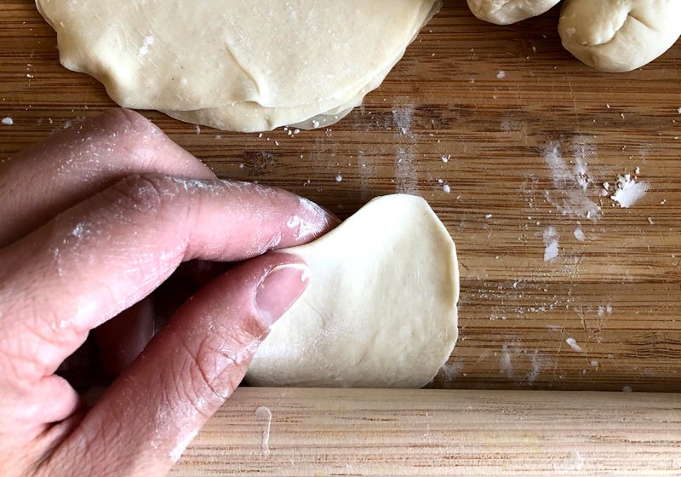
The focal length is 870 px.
Query: Compared to 13 cm, is the flattened dough at <369, 304> wider?
Result: no
Query: What is the distance between the camera and the flattened dough at <369, 304>?
Result: about 23.7 cm
